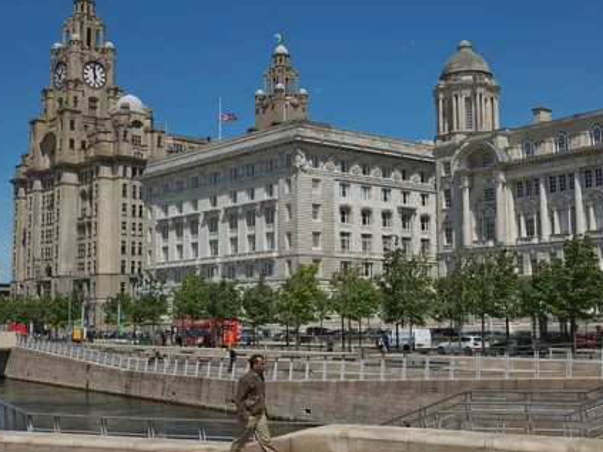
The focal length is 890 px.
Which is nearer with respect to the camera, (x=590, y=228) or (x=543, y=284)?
(x=543, y=284)

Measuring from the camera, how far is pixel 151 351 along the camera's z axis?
70.5 meters

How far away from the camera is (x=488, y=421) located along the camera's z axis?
30.2 metres

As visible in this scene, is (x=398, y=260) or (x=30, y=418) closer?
(x=30, y=418)

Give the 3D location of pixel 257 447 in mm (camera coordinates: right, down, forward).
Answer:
(-793, 3973, 16102)

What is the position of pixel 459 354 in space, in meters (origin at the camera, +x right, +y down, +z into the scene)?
(9.17, 7.44, 51.60)

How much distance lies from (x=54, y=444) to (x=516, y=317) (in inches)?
1925

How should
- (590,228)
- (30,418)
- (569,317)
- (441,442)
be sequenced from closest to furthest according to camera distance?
(441,442), (30,418), (569,317), (590,228)

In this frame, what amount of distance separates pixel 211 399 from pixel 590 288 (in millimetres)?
24124

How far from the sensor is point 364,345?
7416cm

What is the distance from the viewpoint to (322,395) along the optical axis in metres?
38.9

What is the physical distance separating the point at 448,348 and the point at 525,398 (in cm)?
2758

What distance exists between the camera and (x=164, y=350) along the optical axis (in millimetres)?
70259

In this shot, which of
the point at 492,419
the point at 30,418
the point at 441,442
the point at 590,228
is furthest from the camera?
the point at 590,228

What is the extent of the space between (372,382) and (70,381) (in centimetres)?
3473

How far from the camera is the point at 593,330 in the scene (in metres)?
76.5

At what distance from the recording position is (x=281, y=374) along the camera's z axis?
45723mm

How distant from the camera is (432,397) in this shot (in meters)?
34.3

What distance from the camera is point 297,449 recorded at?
1529 centimetres

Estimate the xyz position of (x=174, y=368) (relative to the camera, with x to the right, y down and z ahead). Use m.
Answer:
(-7.39, 8.31, 52.20)

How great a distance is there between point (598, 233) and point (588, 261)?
2388 centimetres

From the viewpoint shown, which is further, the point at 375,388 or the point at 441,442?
the point at 375,388

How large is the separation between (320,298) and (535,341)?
77.2 ft
